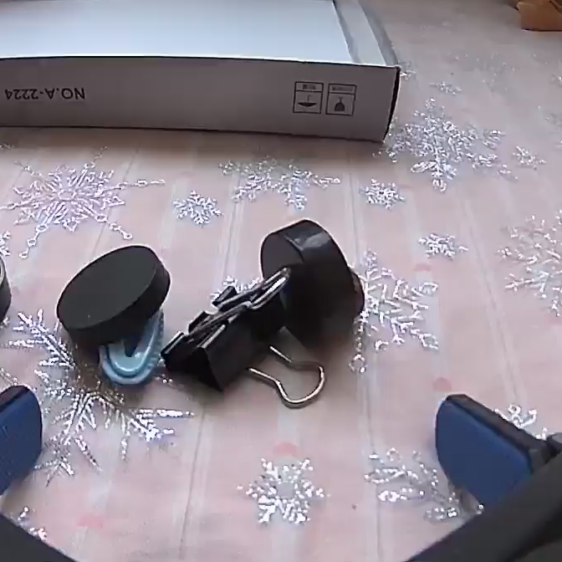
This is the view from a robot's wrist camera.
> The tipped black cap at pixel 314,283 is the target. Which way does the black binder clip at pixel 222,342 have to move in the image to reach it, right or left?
right
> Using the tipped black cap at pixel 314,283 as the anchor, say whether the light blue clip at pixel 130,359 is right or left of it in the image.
left
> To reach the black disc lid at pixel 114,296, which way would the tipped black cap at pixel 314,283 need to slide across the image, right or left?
left
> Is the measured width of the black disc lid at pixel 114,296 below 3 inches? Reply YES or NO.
YES.
